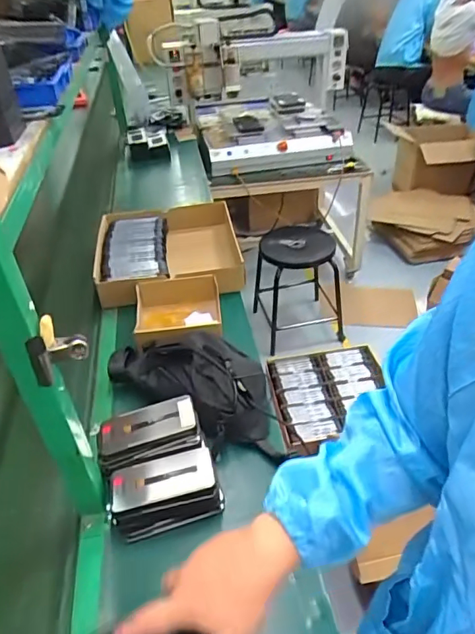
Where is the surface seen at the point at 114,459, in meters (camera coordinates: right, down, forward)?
(-0.197, 0.228, 0.771)

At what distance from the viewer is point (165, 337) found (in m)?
1.02

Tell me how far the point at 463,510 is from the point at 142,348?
79.5cm

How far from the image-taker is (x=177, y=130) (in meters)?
2.39

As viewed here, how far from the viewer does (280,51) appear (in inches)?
98.74

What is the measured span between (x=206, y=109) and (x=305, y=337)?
145.3cm

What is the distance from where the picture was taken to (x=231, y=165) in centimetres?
224.2

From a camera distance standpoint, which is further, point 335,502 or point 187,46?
point 187,46

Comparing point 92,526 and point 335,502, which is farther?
point 92,526

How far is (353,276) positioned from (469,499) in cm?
248.8

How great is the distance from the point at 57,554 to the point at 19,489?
11.5cm

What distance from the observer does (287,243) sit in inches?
80.85

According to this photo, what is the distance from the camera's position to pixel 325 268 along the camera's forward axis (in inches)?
94.90

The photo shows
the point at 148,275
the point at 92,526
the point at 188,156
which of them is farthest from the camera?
the point at 188,156

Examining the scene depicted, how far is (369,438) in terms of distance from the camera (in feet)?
1.46

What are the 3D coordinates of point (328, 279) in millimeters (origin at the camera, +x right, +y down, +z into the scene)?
(461, -191, 2422)

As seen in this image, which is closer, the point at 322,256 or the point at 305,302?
the point at 322,256

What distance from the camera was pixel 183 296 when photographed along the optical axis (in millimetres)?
1190

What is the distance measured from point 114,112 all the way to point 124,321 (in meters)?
1.71

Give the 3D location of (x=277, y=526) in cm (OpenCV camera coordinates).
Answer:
(3.5, 18.2, 41.9)

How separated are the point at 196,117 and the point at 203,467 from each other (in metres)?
2.34

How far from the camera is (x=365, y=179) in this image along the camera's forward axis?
7.510 ft

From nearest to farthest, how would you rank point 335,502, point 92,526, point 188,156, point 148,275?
1. point 335,502
2. point 92,526
3. point 148,275
4. point 188,156
